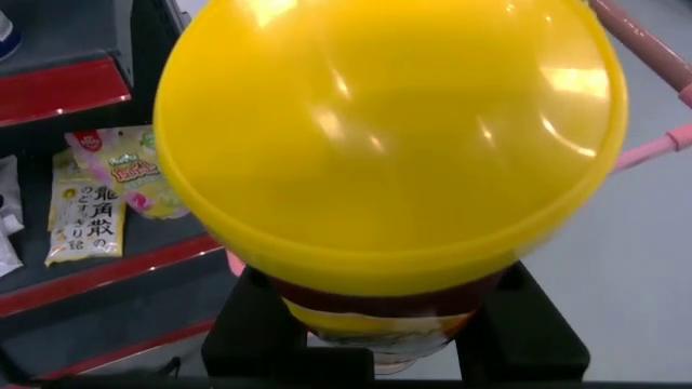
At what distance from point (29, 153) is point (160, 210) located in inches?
13.38

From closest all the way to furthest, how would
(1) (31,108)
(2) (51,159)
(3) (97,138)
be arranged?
(1) (31,108) → (3) (97,138) → (2) (51,159)

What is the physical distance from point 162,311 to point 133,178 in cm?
55.1

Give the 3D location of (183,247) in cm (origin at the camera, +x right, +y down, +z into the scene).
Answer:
(-31.1, 10.6, 69.3)

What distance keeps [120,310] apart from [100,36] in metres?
0.909

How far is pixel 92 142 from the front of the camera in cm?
57.4

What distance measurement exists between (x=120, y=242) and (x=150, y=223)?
61mm

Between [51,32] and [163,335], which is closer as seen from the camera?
[51,32]

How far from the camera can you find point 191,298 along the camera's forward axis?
3.353 feet

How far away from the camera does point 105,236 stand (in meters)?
0.666

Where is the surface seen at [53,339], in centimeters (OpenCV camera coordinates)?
(-78.6, 39.8, 96.8)

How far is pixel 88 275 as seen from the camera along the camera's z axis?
2.171ft

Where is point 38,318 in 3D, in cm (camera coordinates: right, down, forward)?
(-83.9, 34.3, 98.2)

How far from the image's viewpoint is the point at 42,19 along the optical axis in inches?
13.59

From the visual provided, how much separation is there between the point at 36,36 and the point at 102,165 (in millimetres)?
297

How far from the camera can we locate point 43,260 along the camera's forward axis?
661mm

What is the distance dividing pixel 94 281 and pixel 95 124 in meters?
0.305

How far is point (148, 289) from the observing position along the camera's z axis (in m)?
1.026

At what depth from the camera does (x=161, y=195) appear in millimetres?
651

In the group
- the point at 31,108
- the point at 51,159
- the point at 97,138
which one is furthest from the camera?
the point at 51,159

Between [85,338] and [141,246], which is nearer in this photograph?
[141,246]

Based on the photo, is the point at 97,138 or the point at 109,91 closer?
the point at 109,91

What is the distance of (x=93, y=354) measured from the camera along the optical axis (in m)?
0.959
